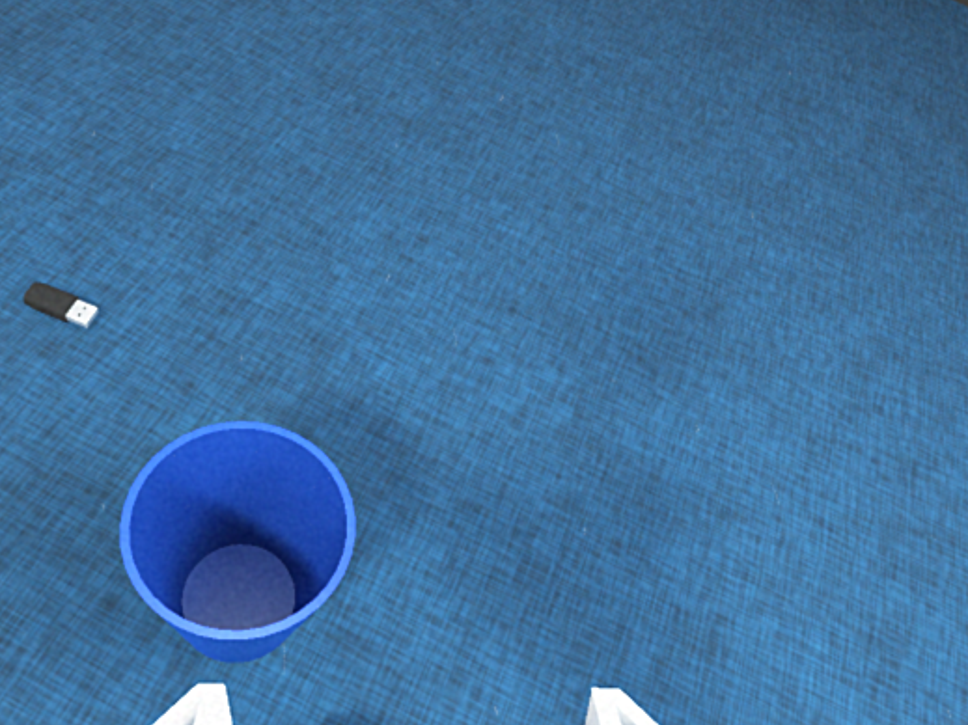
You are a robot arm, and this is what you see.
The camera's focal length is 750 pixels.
[request] Ignoring left-right and up-down, how far ahead of the fingers along the gripper's pointing direction is the cup?
[reply] 188 mm.
[request] How far ahead along the tool axis is the plug from the TCP?
[reply] 288 mm.
[request] How far does the hand have to reach forward to get level with point column 232, row 241?
[reply] 362 mm.
